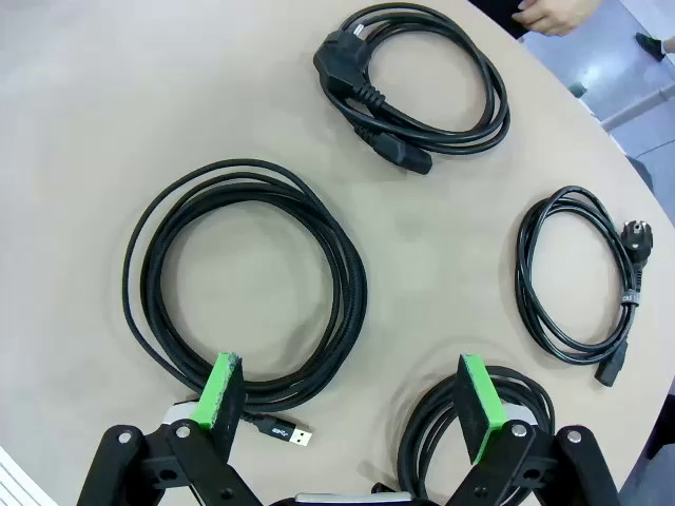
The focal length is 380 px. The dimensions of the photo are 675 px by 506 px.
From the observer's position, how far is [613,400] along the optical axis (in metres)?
0.290

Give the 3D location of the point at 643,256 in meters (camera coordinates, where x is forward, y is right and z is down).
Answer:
(0.286, 0.295, -0.006)

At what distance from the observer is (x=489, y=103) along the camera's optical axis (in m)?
0.284

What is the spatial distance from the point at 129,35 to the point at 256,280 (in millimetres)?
239

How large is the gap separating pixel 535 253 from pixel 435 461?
0.601 feet

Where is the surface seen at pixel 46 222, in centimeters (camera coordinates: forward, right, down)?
(22.2, -21.6, -3.0)

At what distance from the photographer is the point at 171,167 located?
0.798ft

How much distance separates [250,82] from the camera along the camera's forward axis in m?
0.260

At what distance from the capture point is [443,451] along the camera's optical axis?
10.05 inches

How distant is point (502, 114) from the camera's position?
0.275 m

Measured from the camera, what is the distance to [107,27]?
0.243 meters

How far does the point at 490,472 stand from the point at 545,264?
259mm

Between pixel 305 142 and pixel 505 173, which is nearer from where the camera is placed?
pixel 305 142

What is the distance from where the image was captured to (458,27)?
0.290 m

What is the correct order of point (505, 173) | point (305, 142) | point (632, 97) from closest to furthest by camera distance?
1. point (305, 142)
2. point (505, 173)
3. point (632, 97)

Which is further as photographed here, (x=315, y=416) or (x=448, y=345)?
(x=448, y=345)

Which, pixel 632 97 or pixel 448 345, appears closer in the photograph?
pixel 448 345

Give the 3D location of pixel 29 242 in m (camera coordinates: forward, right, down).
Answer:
(0.217, -0.232, -0.015)

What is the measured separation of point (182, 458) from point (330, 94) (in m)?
0.239

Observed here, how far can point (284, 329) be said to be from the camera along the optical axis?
0.806 ft

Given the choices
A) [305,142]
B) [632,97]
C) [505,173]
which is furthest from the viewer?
[632,97]

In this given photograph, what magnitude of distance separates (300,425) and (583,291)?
0.265m

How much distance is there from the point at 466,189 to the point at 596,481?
24.5 cm
